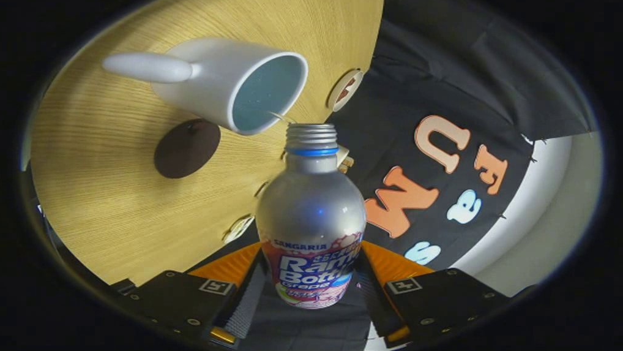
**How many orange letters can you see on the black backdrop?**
Three

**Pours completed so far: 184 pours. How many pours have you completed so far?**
I have completed 184 pours so far.

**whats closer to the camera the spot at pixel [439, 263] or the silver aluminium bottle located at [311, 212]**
The silver aluminium bottle located at [311, 212].

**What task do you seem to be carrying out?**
Pouring a drink into a mug

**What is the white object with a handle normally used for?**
Holding drinks

